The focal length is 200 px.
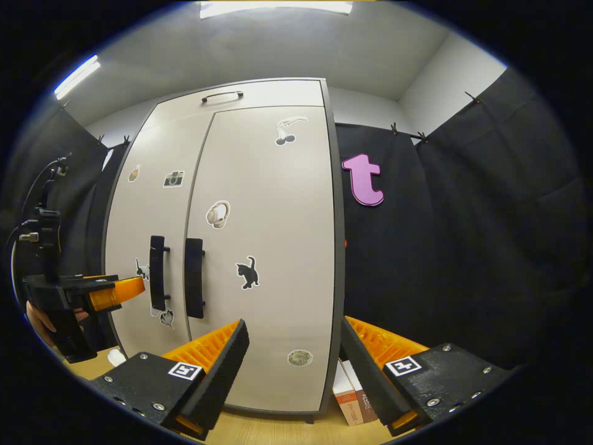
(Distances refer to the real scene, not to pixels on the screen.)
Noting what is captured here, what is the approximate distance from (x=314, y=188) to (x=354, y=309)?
611 millimetres

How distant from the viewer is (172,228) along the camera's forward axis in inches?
11.53

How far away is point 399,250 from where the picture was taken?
714 millimetres

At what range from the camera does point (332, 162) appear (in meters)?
0.314

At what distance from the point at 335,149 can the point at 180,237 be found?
1.042ft

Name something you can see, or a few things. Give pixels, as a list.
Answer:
- small carton (351, 395)

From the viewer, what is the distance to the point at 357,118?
56.19 inches

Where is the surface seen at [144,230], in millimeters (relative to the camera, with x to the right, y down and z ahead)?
(-290, 15, 293)

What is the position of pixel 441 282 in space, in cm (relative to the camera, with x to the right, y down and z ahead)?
(61.5, 28.0, 62.2)

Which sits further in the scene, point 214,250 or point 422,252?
point 422,252

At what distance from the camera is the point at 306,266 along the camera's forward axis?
0.277 meters

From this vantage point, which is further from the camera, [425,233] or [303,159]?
[425,233]

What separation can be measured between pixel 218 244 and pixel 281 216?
0.363 ft

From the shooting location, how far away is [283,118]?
0.344m

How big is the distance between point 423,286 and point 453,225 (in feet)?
1.022

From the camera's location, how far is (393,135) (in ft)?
2.873

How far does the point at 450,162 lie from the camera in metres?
0.652

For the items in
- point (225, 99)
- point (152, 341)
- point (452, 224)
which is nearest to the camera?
point (152, 341)
